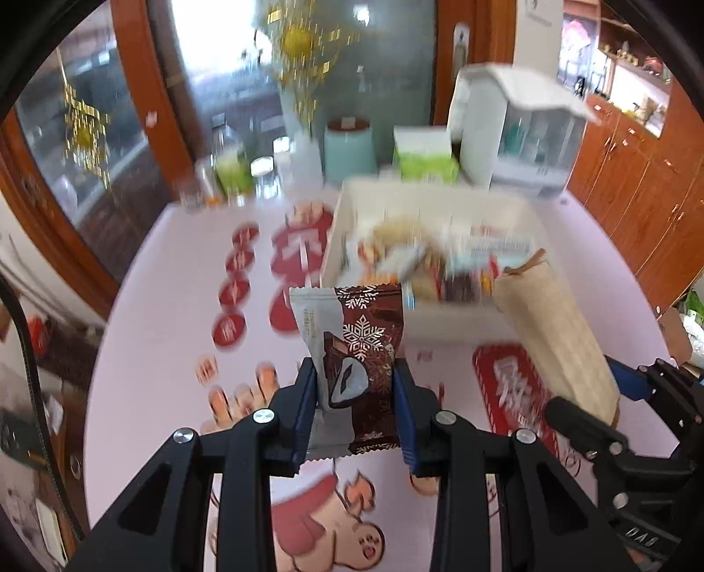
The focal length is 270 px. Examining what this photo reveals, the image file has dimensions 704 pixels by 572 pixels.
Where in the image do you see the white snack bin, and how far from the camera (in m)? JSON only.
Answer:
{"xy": [440, 321], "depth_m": 0.275}

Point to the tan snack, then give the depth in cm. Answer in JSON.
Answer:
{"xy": [557, 335], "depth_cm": 10.2}

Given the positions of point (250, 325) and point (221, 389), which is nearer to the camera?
point (221, 389)

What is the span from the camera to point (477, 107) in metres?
0.384

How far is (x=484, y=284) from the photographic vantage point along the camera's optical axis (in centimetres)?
27.7

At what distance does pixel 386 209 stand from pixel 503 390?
0.327 metres

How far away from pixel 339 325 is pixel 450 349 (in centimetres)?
25.0

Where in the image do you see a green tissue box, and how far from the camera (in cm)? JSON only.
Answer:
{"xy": [425, 154], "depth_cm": 47.8}

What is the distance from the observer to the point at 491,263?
29.4 centimetres

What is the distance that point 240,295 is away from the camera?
1.255ft

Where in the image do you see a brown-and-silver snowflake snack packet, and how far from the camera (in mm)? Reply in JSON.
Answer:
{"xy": [357, 348], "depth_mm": 105}

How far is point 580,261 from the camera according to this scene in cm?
38.7

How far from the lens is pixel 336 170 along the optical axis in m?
0.498

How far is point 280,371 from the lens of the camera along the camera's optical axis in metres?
0.313

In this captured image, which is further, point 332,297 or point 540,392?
point 540,392

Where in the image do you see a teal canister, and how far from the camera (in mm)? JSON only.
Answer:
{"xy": [350, 148], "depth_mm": 453}

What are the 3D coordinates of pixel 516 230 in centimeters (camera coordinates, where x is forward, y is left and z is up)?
(38.9, -28.3, 11.6)

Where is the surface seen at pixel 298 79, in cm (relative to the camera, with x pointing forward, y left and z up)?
(40.9, 10.4, 44.5)

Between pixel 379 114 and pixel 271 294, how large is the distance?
45.9 centimetres

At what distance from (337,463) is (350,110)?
2.069 ft

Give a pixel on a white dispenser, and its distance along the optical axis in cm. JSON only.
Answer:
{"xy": [519, 137], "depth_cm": 36.9}

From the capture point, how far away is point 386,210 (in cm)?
43.4

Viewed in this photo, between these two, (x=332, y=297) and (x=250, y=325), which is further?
(x=250, y=325)
